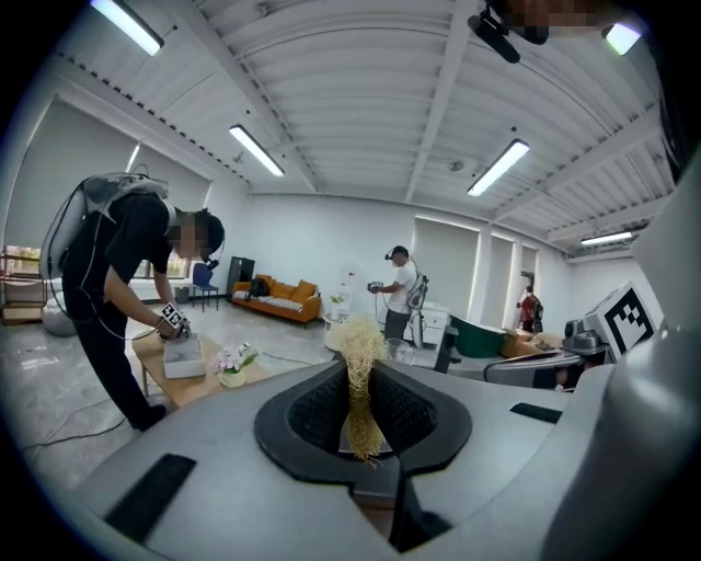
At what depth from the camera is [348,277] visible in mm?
3078

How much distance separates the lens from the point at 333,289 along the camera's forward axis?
329.4 centimetres

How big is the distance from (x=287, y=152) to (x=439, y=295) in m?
3.733

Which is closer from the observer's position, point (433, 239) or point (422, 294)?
point (422, 294)

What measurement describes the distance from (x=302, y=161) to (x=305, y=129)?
2.367 ft

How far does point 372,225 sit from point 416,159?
1.532 meters

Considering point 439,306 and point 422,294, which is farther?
point 439,306

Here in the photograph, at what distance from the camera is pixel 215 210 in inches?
109.88

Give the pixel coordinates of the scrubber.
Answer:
[358, 384]

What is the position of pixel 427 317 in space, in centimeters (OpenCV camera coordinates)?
(121.1, 65.1, 265.4)

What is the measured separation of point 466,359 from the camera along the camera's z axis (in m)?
2.375

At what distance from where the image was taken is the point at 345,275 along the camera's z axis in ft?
10.122

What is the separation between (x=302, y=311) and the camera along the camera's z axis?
2699mm

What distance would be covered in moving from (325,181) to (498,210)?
3.579 m

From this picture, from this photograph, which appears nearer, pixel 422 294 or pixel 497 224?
pixel 422 294

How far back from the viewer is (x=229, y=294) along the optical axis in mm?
3172

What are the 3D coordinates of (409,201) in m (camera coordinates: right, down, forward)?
(1.018, -1.499, 2.955)

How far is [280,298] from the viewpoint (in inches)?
121.02
